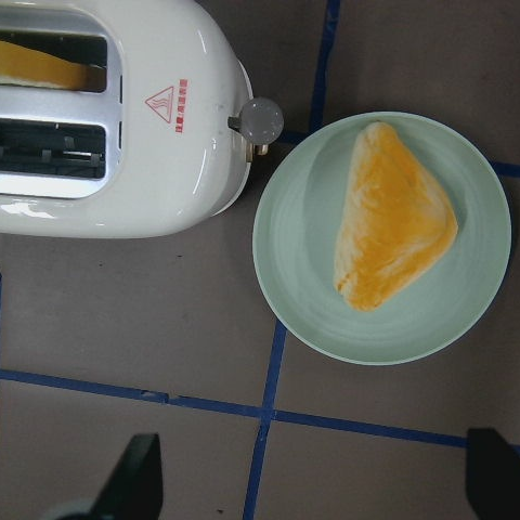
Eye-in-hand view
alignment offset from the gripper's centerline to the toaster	5 inches to the left and 5 inches up
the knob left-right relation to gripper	left
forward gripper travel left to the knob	4 inches
